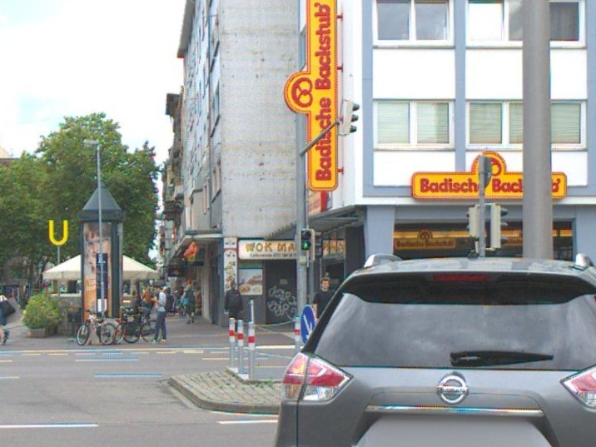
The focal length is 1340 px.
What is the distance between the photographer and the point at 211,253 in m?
57.1

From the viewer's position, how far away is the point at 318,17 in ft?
135

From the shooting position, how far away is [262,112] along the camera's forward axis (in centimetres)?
5314

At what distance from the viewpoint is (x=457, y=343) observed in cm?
749

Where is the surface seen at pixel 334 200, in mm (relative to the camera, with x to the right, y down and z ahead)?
(1144, -714, 43274)

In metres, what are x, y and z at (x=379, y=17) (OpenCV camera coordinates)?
(2.34, -5.69, 39.48)

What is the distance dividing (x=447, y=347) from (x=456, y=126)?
106 feet

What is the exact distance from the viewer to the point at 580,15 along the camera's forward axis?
40.0 metres

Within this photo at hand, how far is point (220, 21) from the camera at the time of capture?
174 feet

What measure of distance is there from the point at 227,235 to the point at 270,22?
8204 millimetres

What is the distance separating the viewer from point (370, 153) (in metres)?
39.0

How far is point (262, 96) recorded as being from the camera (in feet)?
175

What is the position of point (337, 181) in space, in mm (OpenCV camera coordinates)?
(1187, -1229, 41083)

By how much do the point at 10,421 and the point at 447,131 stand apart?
24.5 metres

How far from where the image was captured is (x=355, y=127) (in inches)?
1536

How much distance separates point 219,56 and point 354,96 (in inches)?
588
